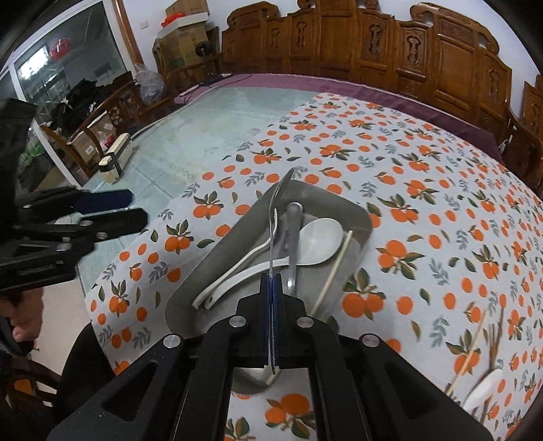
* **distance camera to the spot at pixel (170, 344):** 0.06 m
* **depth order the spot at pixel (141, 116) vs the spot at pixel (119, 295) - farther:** the spot at pixel (141, 116)
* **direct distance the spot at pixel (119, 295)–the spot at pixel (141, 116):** 1.34 m
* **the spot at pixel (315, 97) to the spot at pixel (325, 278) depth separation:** 0.30 m
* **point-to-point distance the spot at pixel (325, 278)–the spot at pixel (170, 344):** 0.18 m
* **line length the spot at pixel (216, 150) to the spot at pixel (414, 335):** 0.47 m
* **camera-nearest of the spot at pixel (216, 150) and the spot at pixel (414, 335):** the spot at pixel (414, 335)
